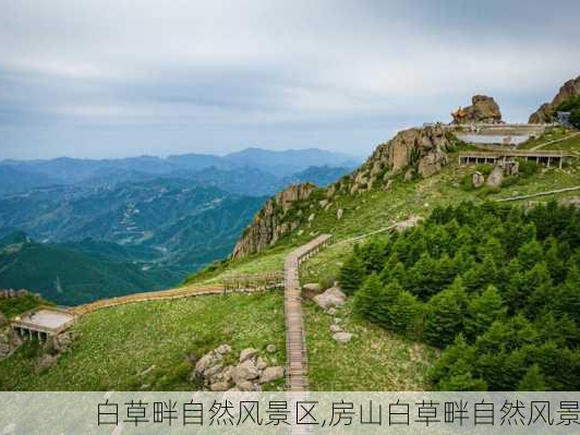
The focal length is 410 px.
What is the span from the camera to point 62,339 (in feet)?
137

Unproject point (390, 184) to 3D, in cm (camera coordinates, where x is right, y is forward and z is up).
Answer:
(1647, 6722, 533)

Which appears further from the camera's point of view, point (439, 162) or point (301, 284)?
point (439, 162)

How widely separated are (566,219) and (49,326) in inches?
2106

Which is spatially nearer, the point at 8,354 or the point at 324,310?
the point at 324,310

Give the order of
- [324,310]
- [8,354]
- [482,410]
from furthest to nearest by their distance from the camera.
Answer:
[8,354], [324,310], [482,410]

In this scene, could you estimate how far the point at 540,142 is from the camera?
64.4m

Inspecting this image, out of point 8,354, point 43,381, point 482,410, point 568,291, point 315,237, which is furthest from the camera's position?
point 315,237

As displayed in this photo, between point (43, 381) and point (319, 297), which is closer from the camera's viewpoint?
point (319, 297)

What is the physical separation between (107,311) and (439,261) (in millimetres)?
35753

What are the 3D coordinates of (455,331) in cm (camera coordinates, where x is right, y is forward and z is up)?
(1017, 2542, -706)

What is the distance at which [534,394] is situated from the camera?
65.2ft

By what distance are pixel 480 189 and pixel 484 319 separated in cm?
3363

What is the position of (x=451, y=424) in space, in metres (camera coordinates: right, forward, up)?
(8.11, 20.69, -10.40)

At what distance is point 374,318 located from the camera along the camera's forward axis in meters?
28.9

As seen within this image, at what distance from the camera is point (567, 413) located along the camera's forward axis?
776 inches

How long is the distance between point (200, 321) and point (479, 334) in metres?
22.3

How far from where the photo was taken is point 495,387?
21.2 metres

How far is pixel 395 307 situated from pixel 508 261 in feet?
35.1

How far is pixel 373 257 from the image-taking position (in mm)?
34608

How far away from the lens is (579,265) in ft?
90.7

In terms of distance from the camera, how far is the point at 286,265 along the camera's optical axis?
40.4m

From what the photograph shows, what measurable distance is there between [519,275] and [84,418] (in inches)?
1300
